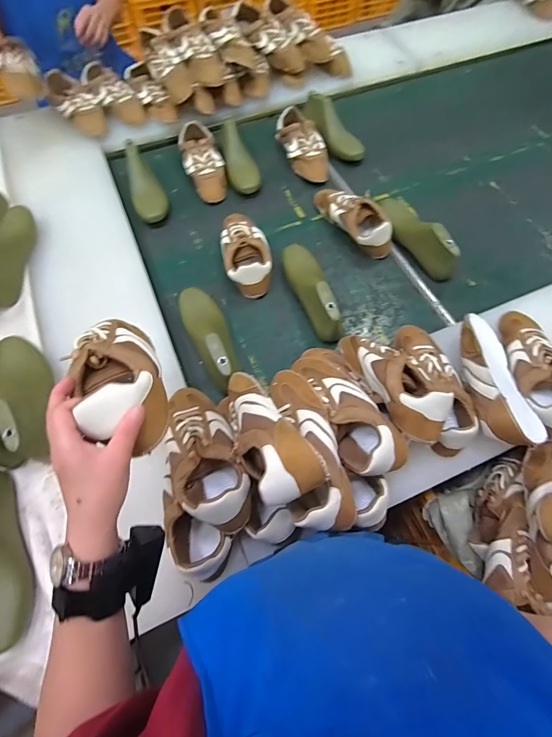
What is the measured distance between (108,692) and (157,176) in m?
1.028

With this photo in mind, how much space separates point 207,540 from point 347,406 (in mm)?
290

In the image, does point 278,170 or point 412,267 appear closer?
point 412,267

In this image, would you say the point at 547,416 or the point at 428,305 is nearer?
the point at 547,416

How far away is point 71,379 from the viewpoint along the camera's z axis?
0.359 meters

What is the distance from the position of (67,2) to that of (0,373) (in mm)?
1220

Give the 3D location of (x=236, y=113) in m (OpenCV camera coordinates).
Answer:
(-0.112, -0.724, 1.004)

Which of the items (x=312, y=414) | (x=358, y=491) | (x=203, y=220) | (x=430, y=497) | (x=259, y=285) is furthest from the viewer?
(x=203, y=220)

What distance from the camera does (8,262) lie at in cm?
71.0

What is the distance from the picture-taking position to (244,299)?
78.3cm

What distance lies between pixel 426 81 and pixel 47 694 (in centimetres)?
170.0

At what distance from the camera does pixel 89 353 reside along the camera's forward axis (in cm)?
37.6

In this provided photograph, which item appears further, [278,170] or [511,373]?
[278,170]

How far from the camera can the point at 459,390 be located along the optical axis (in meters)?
0.588

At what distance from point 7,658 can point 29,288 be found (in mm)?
635

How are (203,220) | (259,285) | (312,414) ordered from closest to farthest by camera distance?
1. (312,414)
2. (259,285)
3. (203,220)

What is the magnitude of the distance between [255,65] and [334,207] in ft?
1.691

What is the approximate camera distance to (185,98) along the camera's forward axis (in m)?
0.931

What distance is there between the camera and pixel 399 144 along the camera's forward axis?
4.475 ft

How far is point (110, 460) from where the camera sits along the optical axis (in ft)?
1.008

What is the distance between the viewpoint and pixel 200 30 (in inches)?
37.08

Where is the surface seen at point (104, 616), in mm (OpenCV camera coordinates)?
(-145, 209, 298)

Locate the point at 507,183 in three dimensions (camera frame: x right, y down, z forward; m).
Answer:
(0.699, -0.558, 1.065)
